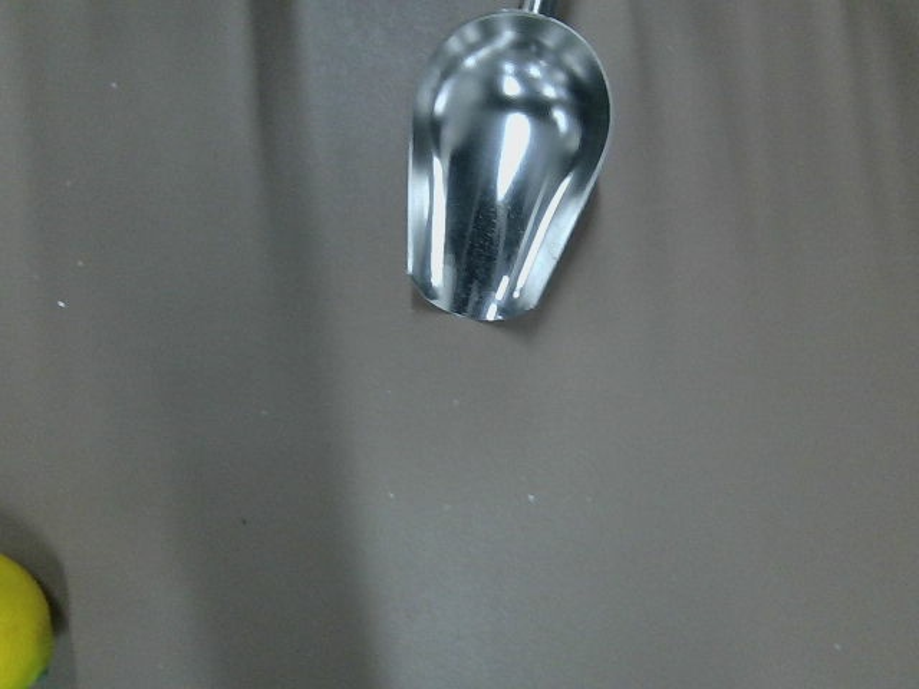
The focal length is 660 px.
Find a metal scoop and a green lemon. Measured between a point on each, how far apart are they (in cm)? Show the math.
Metal scoop: at (511, 122), depth ≈ 33.6 cm
Green lemon: at (26, 639), depth ≈ 31.4 cm
Difference across the image ≈ 34.3 cm
Depth difference = 33.6 - 31.4 = 2.2 cm
Straight-line distance = √(difference across the image² + depth difference²) = √(34.3² + 2.2²) = 34.4 cm
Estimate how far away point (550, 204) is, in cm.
33.8
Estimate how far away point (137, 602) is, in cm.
34.8
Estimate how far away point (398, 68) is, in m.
0.358
